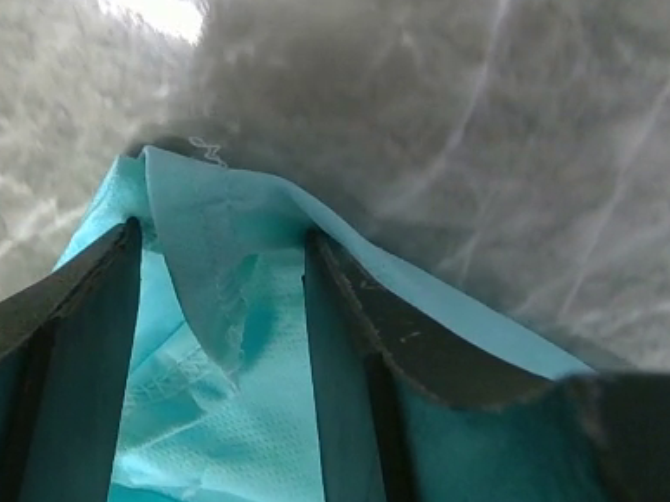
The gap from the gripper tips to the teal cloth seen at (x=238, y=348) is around 3.6 centimetres.
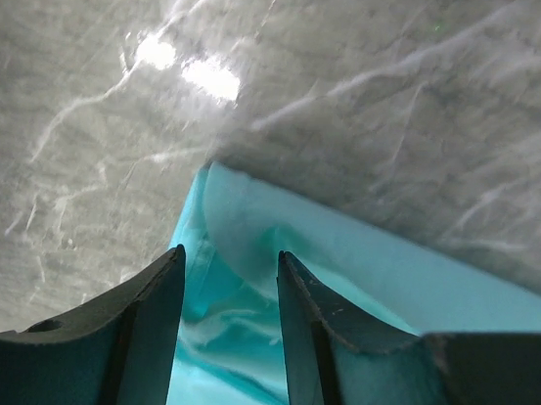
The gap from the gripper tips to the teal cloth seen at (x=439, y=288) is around 8.3 centimetres.
